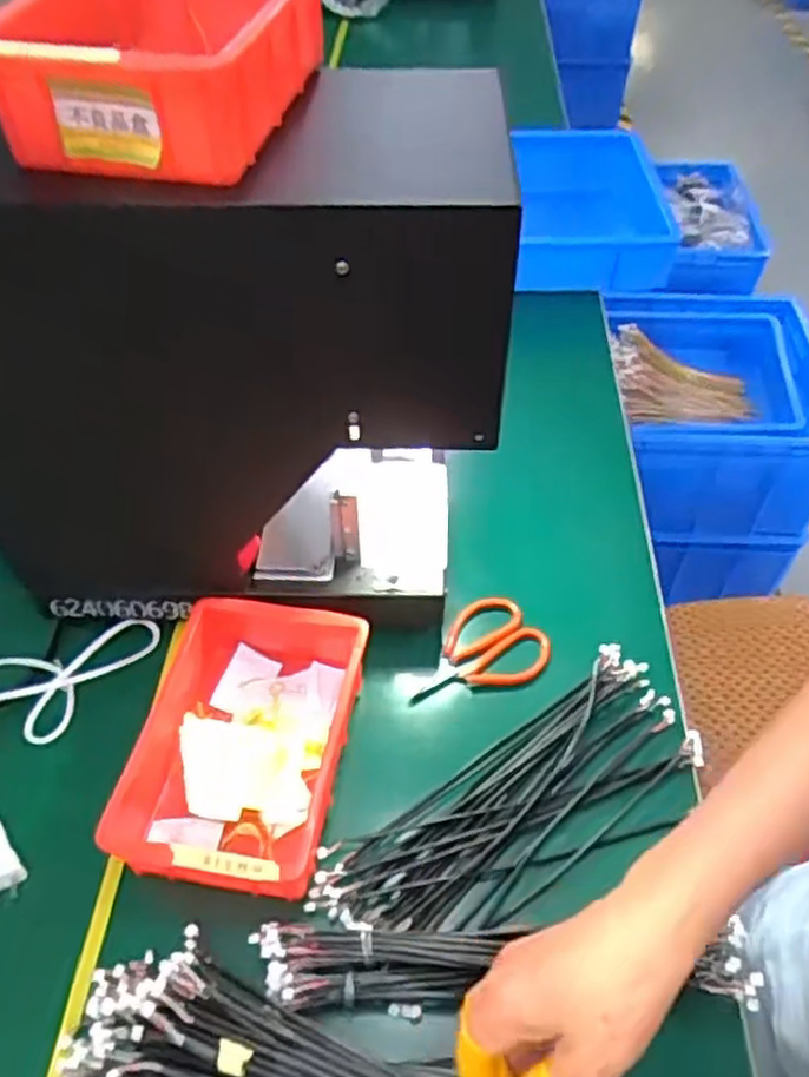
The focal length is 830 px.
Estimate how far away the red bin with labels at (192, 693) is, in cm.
57.8
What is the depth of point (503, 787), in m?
0.558
